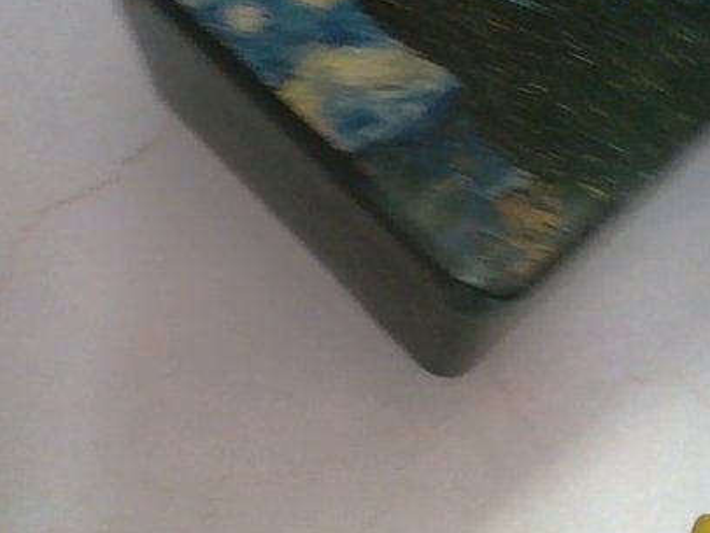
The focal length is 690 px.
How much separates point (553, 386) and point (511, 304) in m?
0.090

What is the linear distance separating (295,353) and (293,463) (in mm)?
38

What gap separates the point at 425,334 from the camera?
7.92 inches

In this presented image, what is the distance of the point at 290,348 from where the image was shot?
23.9 centimetres

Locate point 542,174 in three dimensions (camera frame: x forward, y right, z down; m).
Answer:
(0.166, 0.044, -0.022)

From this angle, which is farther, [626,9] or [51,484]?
[51,484]

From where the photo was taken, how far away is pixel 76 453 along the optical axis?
0.226 meters

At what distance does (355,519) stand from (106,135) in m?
0.175

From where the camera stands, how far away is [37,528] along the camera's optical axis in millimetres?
217

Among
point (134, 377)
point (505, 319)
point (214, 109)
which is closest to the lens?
point (505, 319)

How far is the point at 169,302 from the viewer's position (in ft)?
0.806

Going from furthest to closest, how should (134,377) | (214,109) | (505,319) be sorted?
(134,377)
(214,109)
(505,319)

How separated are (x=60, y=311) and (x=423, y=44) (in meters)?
0.158

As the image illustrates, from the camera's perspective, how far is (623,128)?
0.559 feet

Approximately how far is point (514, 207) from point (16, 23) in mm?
242

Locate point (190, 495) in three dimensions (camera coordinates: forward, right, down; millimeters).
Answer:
(221, -54, 75)

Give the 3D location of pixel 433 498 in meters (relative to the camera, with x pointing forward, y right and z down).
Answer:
(0.221, 0.025, 0.075)

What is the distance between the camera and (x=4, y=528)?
21.7 cm

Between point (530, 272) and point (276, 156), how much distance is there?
80mm

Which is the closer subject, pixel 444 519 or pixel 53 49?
pixel 444 519

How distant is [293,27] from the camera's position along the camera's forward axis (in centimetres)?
18.3

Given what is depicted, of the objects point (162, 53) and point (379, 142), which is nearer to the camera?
point (379, 142)

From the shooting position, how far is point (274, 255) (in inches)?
9.94
